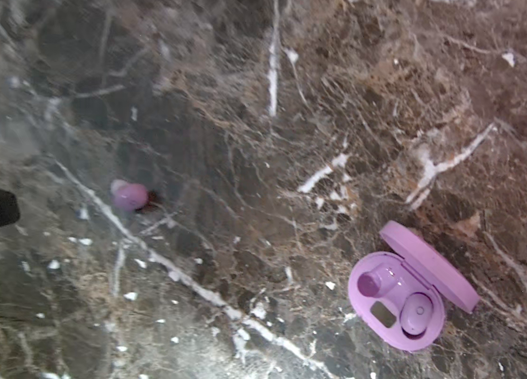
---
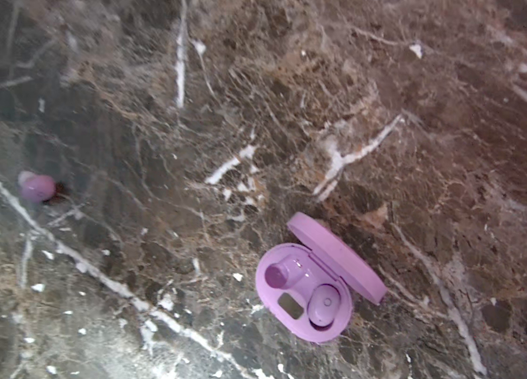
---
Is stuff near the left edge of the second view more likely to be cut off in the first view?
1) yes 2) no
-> 2) no
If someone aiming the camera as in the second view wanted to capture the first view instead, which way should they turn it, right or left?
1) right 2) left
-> 2) left
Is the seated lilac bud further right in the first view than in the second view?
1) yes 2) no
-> 1) yes
